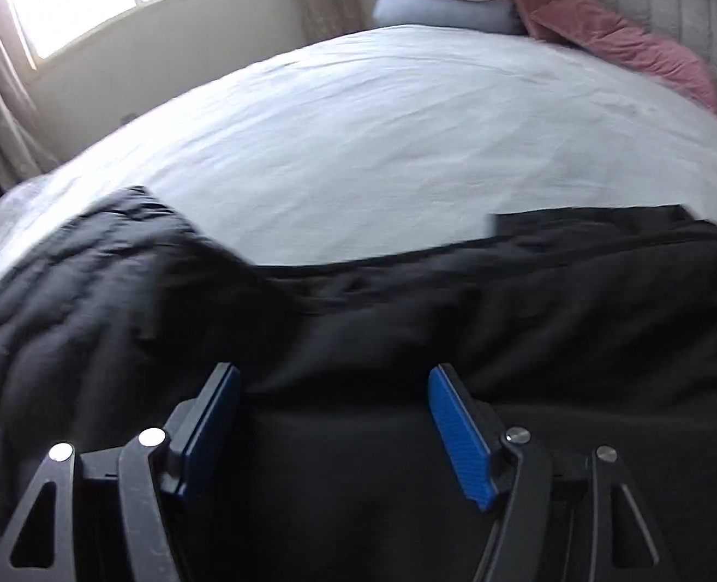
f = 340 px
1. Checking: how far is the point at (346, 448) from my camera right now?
Estimated at 4.3 in.
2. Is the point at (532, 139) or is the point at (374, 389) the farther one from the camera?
The point at (532, 139) is further away.
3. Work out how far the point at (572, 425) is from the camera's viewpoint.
I'd estimate 4.2 in.
